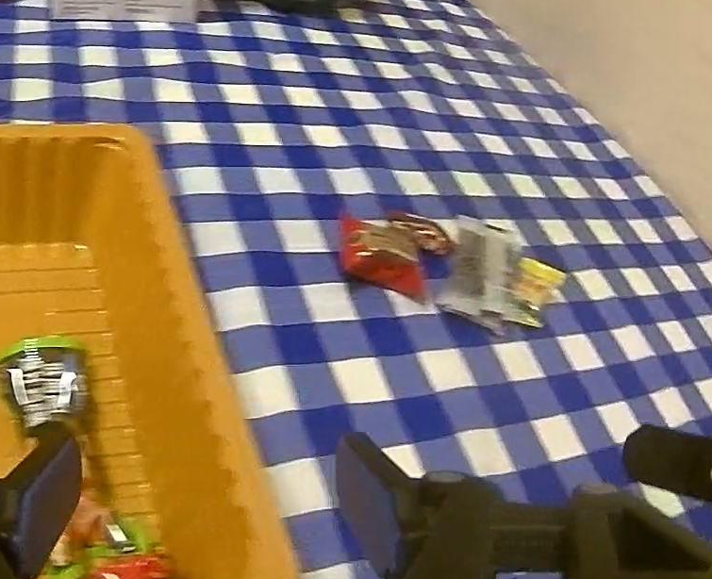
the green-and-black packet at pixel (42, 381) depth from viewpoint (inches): 11
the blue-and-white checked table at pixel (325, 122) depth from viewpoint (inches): 22
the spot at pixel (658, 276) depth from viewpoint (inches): 22
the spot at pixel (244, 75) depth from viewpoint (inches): 22
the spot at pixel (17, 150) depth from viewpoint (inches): 13
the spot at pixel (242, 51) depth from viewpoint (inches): 23
